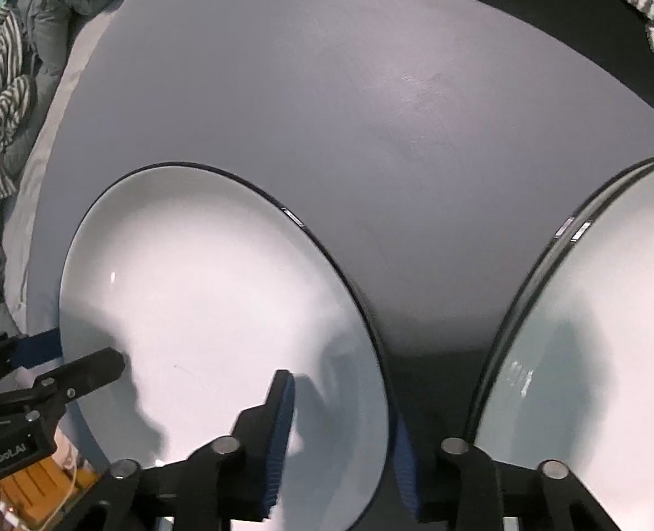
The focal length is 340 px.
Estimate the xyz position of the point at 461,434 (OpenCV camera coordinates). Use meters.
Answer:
(0.052, 0.065, 0.115)

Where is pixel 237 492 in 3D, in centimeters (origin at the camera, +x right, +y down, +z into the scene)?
(-2.0, 5.0, 6.2)

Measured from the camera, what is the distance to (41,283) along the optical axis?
0.195 meters

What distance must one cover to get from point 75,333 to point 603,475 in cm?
25.7

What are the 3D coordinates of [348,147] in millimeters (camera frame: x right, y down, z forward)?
(8, -43, 121)

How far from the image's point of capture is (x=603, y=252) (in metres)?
0.072

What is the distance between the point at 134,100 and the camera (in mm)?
153

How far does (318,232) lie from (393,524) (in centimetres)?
13.8

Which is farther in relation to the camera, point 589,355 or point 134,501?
point 589,355

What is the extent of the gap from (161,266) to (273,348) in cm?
6.1

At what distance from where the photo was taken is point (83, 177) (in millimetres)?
170

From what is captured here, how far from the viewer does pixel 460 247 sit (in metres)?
0.111

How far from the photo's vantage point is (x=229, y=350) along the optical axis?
5.31 inches

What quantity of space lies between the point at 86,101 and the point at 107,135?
0.156ft

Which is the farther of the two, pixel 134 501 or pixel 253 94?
pixel 253 94

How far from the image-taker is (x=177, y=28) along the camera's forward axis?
143 millimetres

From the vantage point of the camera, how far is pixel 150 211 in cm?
12.4

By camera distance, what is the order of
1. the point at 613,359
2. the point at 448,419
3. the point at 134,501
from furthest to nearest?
the point at 448,419 > the point at 613,359 > the point at 134,501

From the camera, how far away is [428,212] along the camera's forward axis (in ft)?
0.373

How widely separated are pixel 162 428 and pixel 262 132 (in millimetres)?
154

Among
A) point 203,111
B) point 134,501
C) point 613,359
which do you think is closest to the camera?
point 134,501

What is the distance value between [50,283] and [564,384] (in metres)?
0.300
